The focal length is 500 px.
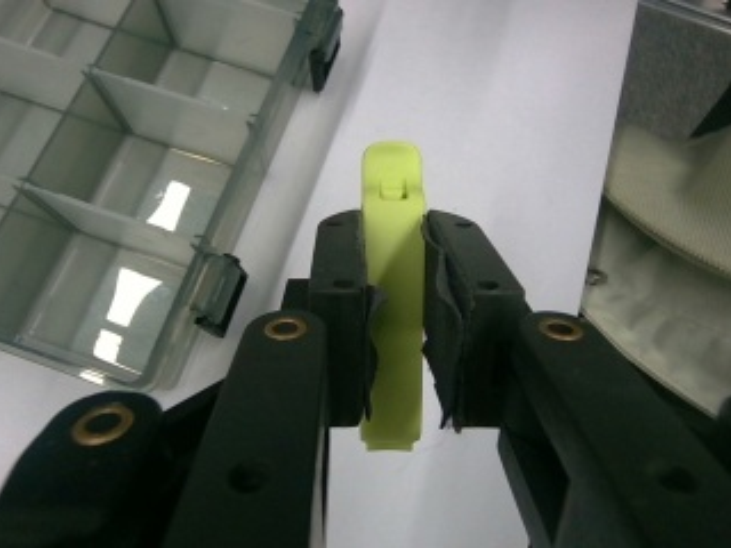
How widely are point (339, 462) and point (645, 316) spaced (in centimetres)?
17.8

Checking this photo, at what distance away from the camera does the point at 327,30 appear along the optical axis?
8.02 inches

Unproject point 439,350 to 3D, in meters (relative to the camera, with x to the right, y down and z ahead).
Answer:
(0.013, 0.014, 0.090)

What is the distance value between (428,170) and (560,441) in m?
0.174

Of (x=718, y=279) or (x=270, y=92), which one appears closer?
(x=270, y=92)

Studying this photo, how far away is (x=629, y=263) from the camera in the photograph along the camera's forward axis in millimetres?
281

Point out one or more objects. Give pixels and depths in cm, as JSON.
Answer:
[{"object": "small yellow-green plastic clip", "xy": [391, 284], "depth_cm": 9.7}, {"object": "pale sleeve", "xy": [723, 250], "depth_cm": 23.3}]

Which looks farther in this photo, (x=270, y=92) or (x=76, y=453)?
(x=270, y=92)

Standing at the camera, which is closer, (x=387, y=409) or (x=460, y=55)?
(x=387, y=409)

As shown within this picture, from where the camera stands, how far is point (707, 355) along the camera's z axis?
0.231m

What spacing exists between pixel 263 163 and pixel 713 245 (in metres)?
0.213

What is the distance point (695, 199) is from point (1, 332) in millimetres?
324

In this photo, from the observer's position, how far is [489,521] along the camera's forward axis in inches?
7.15

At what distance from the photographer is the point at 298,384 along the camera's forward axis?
6.3cm

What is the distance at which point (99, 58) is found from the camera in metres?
0.181

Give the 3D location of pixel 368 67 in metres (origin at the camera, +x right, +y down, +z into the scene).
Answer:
(0.002, -0.099, 0.236)

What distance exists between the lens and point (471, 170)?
224 mm

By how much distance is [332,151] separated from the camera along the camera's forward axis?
0.221 m
